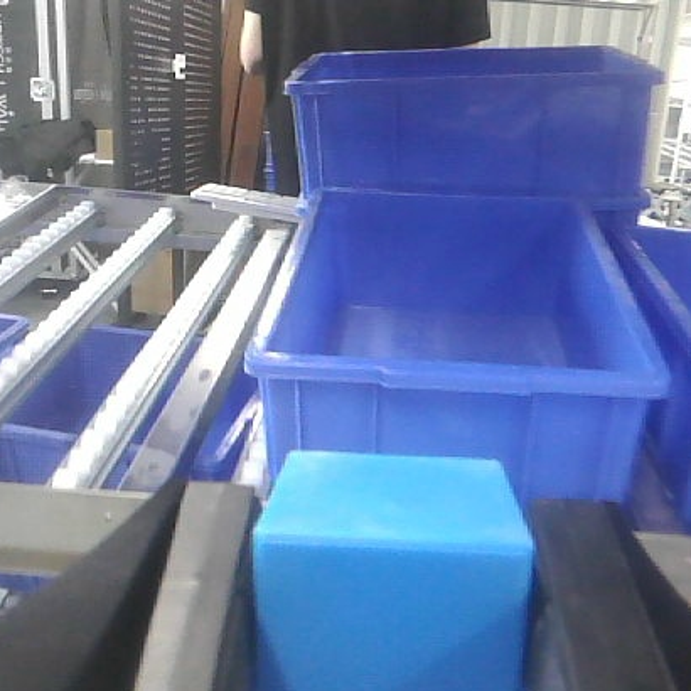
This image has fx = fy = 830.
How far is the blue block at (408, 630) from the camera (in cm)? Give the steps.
Real size ~ 3.3 cm
Edges: (257, 630), (526, 630)
Apparent size = 526 - 257 = 269 px
Distance = focal length * real size / apparent size = 830 * 3.3 / 269 = 10.2 cm
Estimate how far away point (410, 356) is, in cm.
104.8
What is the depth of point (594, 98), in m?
1.073
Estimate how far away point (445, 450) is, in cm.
71.1
